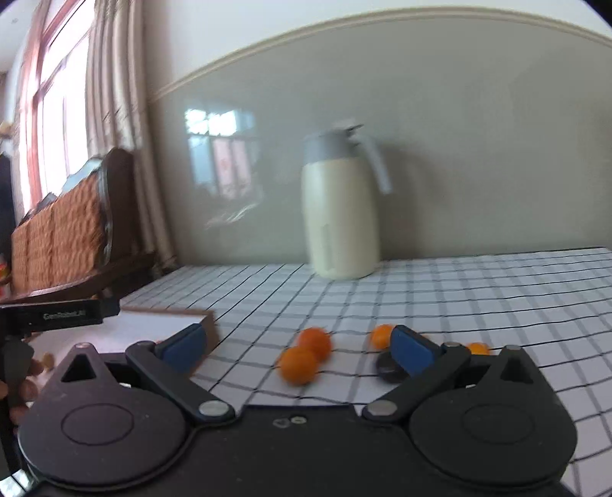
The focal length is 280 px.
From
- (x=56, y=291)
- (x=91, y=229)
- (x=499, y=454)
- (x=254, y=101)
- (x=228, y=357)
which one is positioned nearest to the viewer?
(x=499, y=454)

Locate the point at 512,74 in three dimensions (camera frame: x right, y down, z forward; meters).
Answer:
(0.449, -0.393, 0.380)

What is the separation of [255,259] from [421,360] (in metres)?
0.65

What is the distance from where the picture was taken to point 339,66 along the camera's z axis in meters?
0.52

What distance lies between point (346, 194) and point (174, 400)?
0.45 meters

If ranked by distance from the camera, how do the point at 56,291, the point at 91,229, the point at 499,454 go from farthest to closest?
the point at 91,229 > the point at 56,291 > the point at 499,454

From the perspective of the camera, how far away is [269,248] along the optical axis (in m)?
0.70

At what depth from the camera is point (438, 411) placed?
0.05 metres

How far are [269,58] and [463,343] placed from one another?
0.70 metres

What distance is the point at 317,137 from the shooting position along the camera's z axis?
1.518ft

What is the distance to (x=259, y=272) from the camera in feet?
2.08

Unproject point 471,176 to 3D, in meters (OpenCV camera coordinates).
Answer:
(0.348, -0.171, 0.491)

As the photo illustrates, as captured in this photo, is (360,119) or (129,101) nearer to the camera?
(360,119)

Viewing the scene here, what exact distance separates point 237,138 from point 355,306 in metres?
0.50

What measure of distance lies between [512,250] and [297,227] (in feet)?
1.63

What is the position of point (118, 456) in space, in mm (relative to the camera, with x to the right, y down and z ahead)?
(-34, 36, 35)

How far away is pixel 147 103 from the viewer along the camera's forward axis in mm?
706

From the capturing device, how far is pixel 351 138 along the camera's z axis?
1.513 ft

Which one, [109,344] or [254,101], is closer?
[109,344]

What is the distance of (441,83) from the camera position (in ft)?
1.49

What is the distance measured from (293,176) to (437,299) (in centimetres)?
41.4

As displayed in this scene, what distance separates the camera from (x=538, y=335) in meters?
0.23
